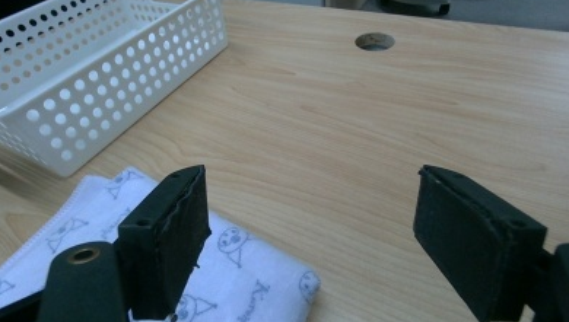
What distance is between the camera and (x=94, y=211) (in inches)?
9.11

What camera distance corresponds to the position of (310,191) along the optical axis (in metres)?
0.253

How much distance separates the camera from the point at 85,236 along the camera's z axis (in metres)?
0.216

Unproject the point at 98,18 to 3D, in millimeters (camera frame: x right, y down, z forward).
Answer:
(-271, -209, 461)

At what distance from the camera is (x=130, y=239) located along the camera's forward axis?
6.5 centimetres

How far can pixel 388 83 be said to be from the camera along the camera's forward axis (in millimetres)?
340

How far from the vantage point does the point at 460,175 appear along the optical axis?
88 mm

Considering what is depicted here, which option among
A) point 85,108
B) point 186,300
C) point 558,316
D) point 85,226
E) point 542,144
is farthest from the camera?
point 85,108

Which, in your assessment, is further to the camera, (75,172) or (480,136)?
(75,172)

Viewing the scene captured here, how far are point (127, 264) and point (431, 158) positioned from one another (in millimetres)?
252

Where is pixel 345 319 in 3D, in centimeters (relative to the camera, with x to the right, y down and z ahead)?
(3.6, 9.4, 18.5)

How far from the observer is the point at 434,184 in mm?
88

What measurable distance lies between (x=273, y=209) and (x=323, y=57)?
0.750 feet

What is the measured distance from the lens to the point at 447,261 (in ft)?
0.271

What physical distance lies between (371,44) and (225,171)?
0.257 meters

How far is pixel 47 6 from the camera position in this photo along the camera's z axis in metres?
0.403

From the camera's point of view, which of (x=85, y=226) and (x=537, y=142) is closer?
(x=85, y=226)

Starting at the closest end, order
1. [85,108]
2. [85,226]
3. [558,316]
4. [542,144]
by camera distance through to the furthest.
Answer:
[558,316] → [85,226] → [542,144] → [85,108]

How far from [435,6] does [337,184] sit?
1.779 meters

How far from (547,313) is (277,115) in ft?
0.915

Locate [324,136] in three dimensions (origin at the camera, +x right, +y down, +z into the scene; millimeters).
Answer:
(37, -23, 295)

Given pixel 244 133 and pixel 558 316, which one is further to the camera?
pixel 244 133

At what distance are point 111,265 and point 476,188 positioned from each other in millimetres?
85
